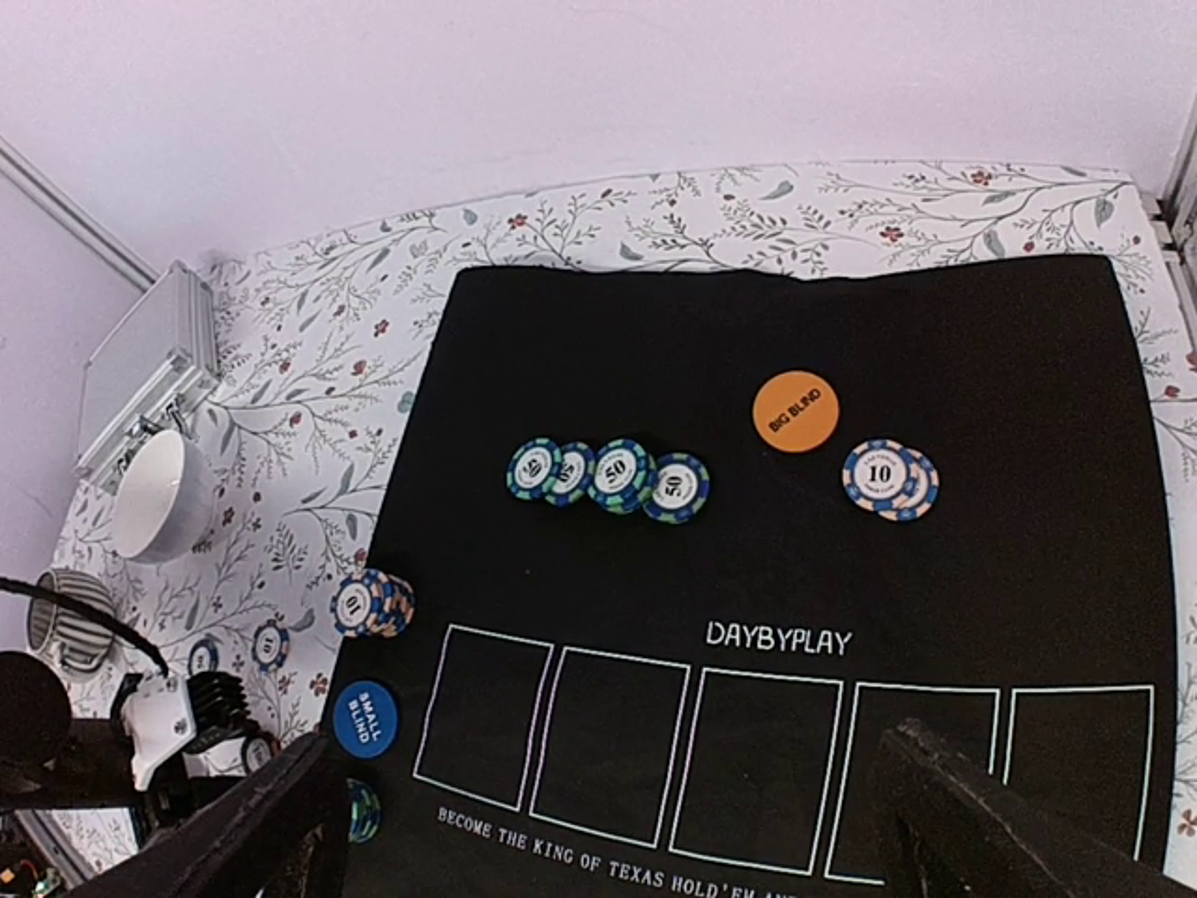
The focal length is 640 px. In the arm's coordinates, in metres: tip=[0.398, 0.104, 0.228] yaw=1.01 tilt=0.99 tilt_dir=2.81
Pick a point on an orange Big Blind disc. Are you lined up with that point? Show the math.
Orange Big Blind disc: pixel (795, 406)
Where the gripper would land if lowered straight down: (763, 762)
Gap right in the picture: about 0.040 m
Gap up in the picture: about 0.185 m
Picture right, in the arm's axes = (cos(yaw), sin(yaw)) = (cos(1.01), sin(1.01)) = (0.532, 0.847)
Picture up, in the arm's axes = (-sin(yaw), cos(yaw)) = (-0.847, 0.532)
Move = gap right * picture right + gap up * picture up = 0.040 * (0.532, 0.847) + 0.185 * (-0.847, 0.532) = (-0.135, 0.132) m
New position = tip + move = (0.398, 0.104) + (-0.135, 0.132) = (0.263, 0.236) m
Length of the move = sqrt((-0.135)^2 + 0.132^2) = 0.189 m
Lined up (within 0.02 m)? 0.189 >= 0.02, so no
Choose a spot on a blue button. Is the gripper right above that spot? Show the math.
Blue button: pixel (367, 711)
Where the gripper would land if lowered straight down: (763, 762)
Gap right in the picture: about -0.233 m
Gap up in the picture: about 0.032 m
Picture right, in the arm's axes = (cos(yaw), sin(yaw)) = (cos(1.01), sin(1.01)) = (0.532, 0.847)
Picture up, in the arm's axes = (-sin(yaw), cos(yaw)) = (-0.847, 0.532)
Move = gap right * picture right + gap up * picture up = -0.233 * (0.532, 0.847) + 0.032 * (-0.847, 0.532) = (-0.151, -0.180) m
New position = tip + move = (0.398, 0.104) + (-0.151, -0.180) = (0.247, -0.076) m
Length of the move = sqrt((-0.151)^2 + (-0.180)^2) = 0.235 m
Lined up (within 0.02 m)? 0.235 >= 0.02, so no
